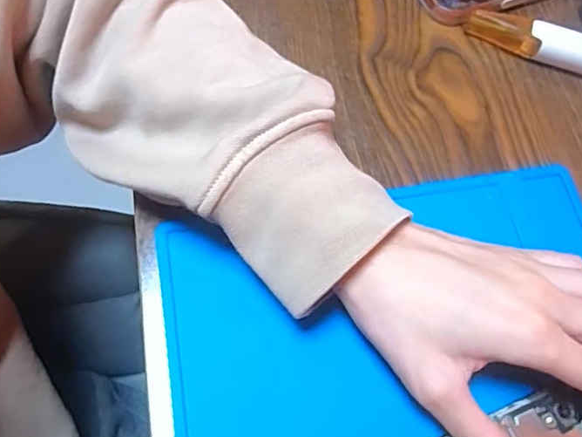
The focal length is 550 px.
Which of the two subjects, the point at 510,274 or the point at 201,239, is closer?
the point at 510,274

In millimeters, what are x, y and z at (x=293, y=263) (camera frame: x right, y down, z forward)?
(1, 19, 233)

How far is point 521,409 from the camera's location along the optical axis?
0.251m

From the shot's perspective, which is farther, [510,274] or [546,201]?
[546,201]

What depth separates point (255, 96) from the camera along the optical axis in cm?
24.8

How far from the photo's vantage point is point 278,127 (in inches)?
9.27

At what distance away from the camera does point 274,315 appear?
27.0cm

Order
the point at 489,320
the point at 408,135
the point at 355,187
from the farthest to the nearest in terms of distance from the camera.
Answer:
the point at 408,135 > the point at 355,187 > the point at 489,320

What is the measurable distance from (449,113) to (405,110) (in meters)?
0.026

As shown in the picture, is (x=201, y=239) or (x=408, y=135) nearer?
(x=201, y=239)

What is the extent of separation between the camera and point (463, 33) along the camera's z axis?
1.141ft

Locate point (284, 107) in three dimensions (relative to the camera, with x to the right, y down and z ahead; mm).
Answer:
(-3, -48, 237)

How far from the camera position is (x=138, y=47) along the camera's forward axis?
0.861ft

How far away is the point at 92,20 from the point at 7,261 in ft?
0.805

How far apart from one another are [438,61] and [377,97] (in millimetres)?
49

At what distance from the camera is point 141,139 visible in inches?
10.94

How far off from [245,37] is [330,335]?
0.161 meters

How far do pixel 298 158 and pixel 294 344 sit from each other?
0.300 feet

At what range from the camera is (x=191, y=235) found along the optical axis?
281mm

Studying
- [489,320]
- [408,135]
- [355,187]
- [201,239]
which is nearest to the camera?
[489,320]

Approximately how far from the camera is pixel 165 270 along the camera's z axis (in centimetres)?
27.6

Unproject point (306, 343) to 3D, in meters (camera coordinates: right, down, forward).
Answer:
(0.007, 0.060, 0.266)

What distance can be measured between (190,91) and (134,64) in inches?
1.31
